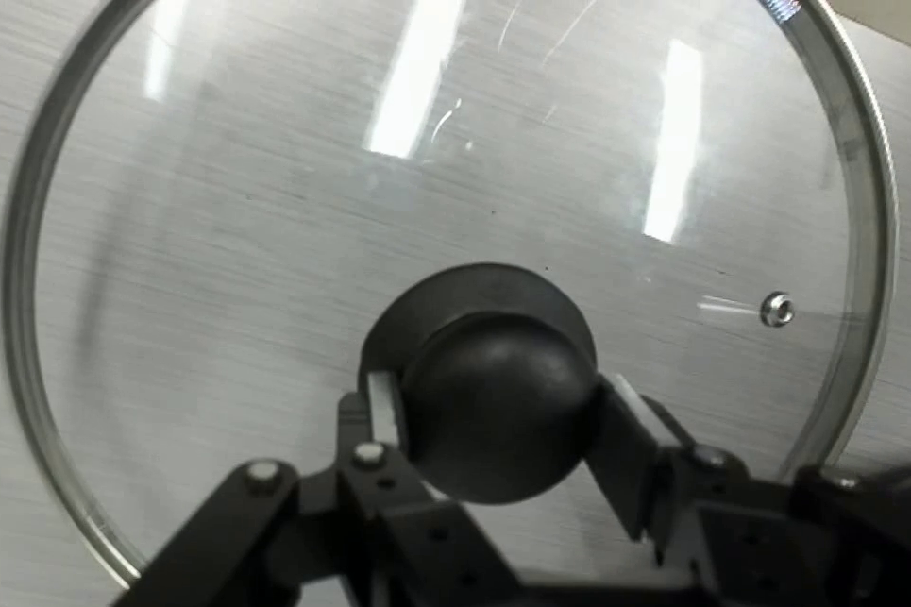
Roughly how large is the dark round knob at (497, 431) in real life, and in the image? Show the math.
True size: about 4.3 cm
Opposite edges: (496, 503), (501, 315)
Apparent size = sqrt((501 - 496)^2 + (503 - 315)^2) = 188 px
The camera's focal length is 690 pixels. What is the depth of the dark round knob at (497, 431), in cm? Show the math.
Depth = focal length * true size / apparent size = 690 * 4.3 / 188 = 15.8 cm
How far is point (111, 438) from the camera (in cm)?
28.1
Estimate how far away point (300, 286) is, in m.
0.275
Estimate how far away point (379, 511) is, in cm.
10.6
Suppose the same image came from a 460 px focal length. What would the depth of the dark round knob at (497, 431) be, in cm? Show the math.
Depth = focal length * true size / apparent size = 460 * 4.3 / 188 = 10.5 cm
